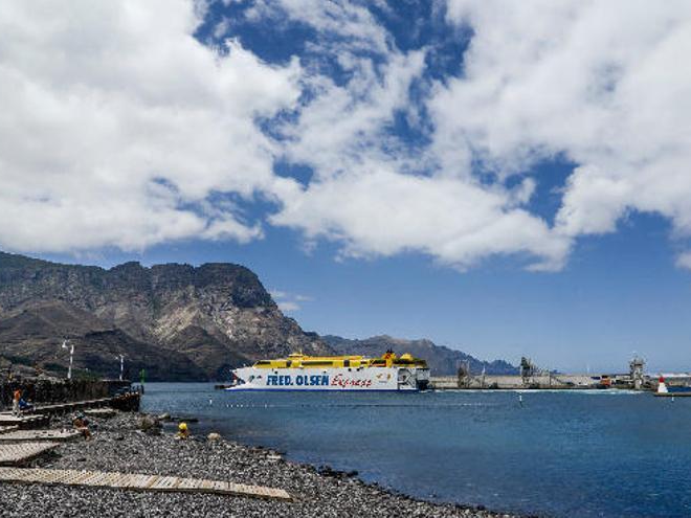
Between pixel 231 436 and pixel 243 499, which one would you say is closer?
pixel 243 499

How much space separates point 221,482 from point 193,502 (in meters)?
4.47

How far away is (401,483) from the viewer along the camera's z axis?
35.2 meters

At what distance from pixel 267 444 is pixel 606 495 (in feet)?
107

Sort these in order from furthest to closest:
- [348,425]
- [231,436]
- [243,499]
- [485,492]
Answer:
[348,425] → [231,436] → [485,492] → [243,499]

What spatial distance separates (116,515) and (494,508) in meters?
20.2

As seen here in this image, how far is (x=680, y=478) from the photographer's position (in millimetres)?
39685

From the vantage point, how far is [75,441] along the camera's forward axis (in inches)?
1426

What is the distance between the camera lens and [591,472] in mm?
41997

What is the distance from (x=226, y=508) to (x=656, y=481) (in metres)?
32.7

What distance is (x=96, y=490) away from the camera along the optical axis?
62.0 feet

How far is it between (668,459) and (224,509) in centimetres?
4483

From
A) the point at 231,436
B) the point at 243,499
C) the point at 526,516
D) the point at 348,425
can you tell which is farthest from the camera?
the point at 348,425

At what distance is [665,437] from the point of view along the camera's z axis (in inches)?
2613

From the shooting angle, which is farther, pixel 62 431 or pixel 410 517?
pixel 62 431

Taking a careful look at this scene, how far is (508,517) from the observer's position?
84.7 feet

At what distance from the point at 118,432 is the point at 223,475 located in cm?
2246

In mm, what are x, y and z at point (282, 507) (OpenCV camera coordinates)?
(-2294, 8985, 20715)

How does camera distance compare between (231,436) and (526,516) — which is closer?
(526,516)

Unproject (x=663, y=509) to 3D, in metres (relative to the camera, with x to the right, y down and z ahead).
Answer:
(17.02, 13.41, 30.67)

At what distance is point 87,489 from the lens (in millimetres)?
18856

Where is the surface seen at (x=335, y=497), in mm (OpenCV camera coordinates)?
(-455, 10847, 25996)

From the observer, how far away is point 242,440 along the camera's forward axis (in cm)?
5921
